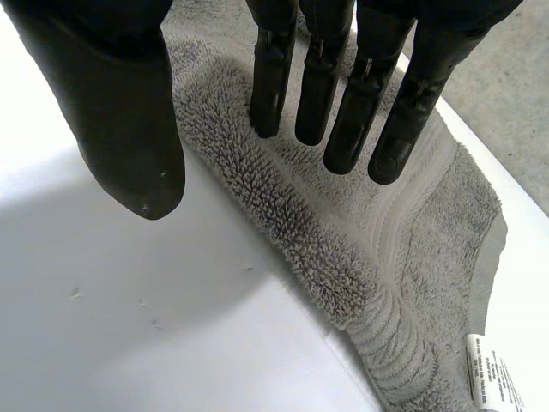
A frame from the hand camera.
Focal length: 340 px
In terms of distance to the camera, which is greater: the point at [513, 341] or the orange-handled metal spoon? No orange-handled metal spoon in this image.
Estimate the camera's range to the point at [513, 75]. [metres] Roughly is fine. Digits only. 0.50
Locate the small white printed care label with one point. [497, 382]
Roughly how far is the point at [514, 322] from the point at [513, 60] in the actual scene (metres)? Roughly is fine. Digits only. 0.43
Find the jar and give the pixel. Not found.
